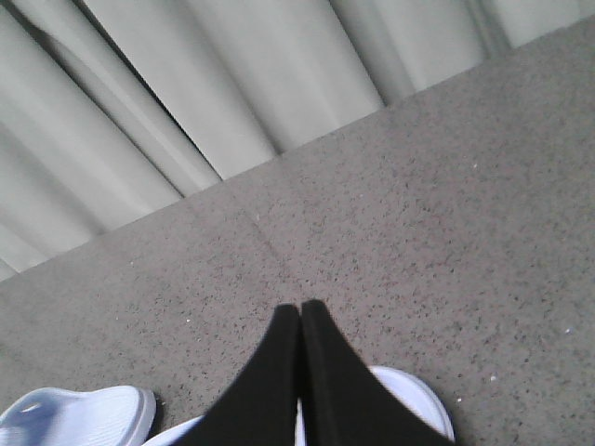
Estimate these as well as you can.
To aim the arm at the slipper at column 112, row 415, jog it 156 mm left and 224 mm down.
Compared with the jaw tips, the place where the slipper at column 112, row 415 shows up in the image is lower.
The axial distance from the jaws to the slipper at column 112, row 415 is 205 mm.
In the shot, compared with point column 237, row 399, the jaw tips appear higher.
